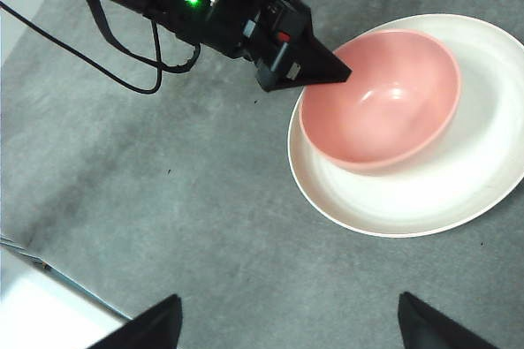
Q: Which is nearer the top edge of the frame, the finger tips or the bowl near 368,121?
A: The bowl near 368,121.
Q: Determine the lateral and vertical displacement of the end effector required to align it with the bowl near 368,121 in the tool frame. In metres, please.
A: Right by 0.071 m / up by 0.016 m.
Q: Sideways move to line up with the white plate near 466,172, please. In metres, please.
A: Right by 0.136 m.
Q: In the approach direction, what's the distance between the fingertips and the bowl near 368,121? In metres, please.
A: About 0.265 m.
